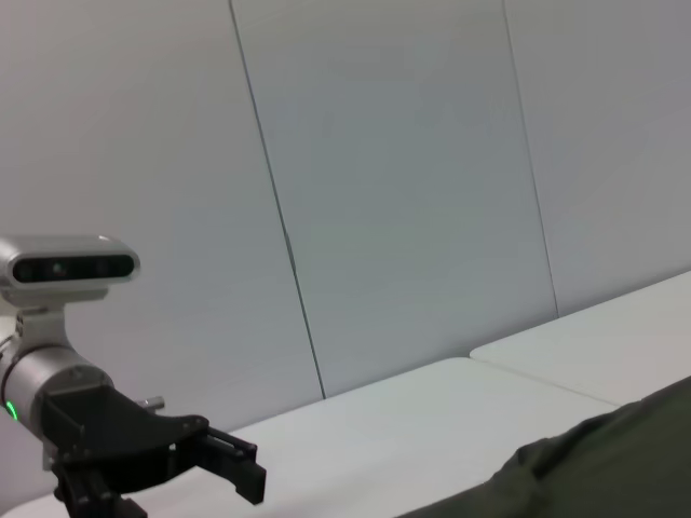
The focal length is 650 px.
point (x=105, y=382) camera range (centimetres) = 45.5
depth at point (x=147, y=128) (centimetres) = 76.0
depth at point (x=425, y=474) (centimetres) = 59.3
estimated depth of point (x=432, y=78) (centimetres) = 88.6
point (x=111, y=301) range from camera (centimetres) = 75.4
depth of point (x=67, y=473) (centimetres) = 37.4
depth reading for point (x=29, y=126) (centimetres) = 71.5
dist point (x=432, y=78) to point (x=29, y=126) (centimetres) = 49.9
